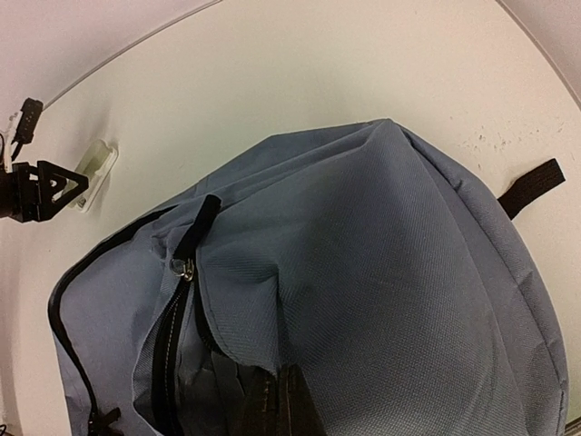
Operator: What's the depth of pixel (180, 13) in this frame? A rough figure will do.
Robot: Pixel (180, 13) has a depth from the camera of 50 cm.
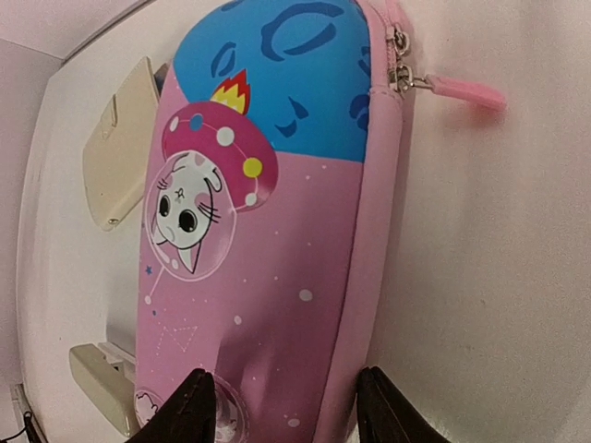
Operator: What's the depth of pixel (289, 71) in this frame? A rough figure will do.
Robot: Pixel (289, 71) has a depth from the camera of 9 cm.
